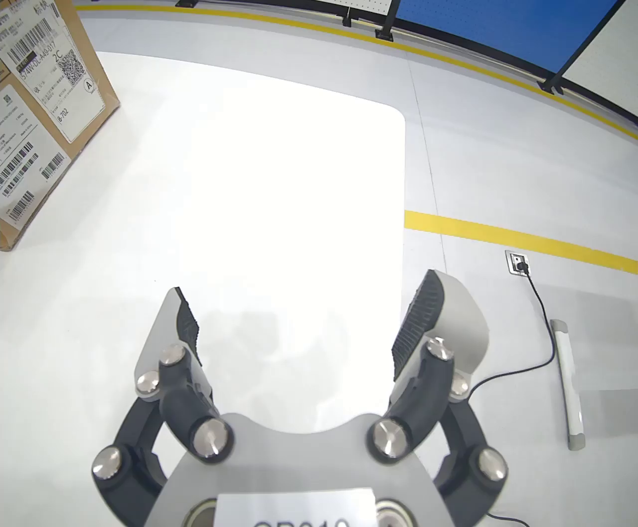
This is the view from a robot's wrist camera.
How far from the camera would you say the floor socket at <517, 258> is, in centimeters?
106.0 centimeters

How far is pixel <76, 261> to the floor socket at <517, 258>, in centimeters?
144.2 centimeters

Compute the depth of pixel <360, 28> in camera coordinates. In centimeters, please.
167.4 centimeters

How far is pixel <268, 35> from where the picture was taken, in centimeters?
153.1 centimeters

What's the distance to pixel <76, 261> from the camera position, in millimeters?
217 millimeters

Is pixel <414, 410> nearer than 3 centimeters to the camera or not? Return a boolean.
False

